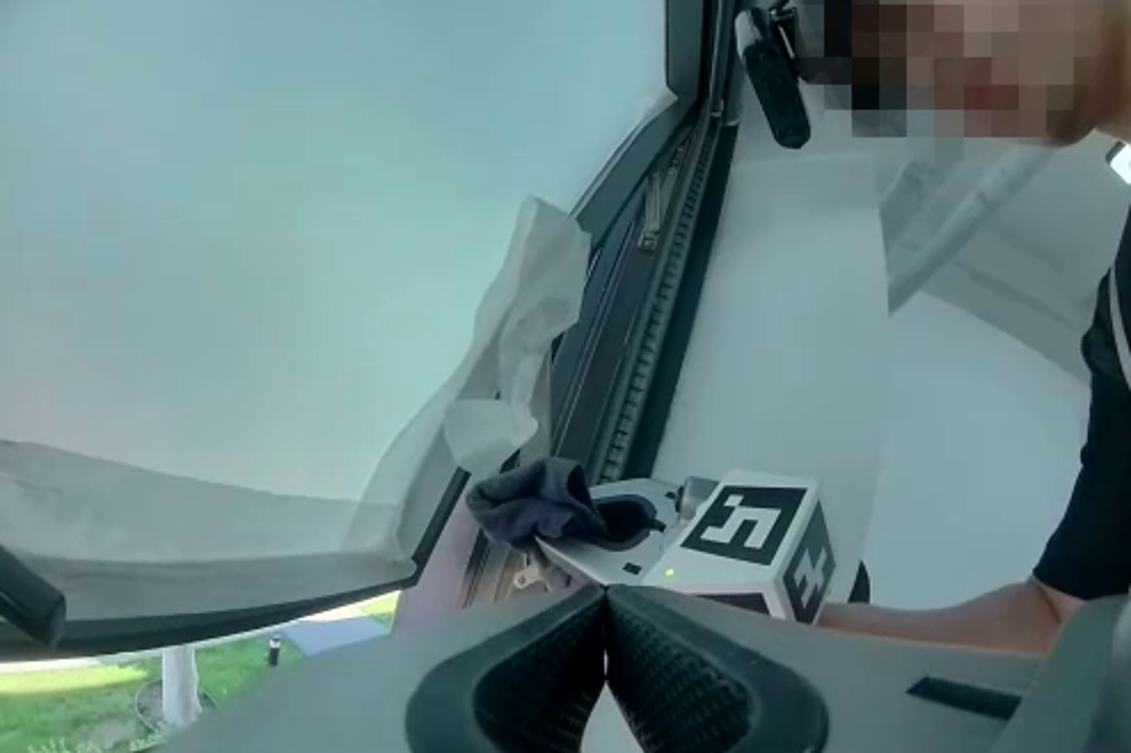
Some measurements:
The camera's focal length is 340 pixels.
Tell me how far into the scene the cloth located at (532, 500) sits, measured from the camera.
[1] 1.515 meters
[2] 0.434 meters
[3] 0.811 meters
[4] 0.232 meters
4
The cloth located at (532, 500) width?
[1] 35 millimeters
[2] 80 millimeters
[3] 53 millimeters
3
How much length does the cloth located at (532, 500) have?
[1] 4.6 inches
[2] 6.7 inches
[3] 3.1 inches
3
